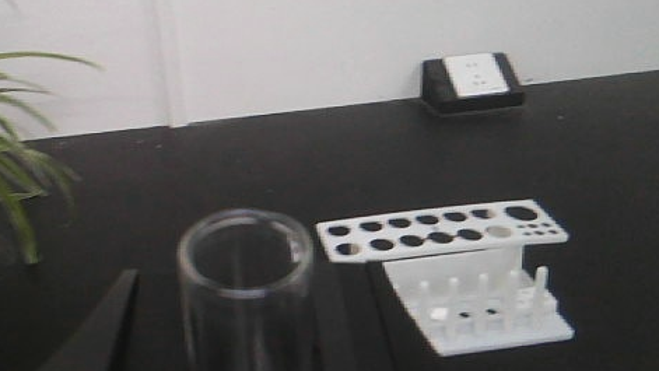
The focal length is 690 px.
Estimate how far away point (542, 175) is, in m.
0.929
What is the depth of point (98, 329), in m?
0.098
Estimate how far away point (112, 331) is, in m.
0.097
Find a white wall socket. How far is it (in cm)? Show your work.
Pixel: (475, 74)
Edge pixels: (450, 77), (500, 72)
Size in pixels = √((500 − 450)² + (77 − 72)²) = 50 px
Actual size ≈ 8.6 cm
Distance from the camera = focal length × actual size / size in pixels = 690 × 8.6 / 50 = 118.7 cm
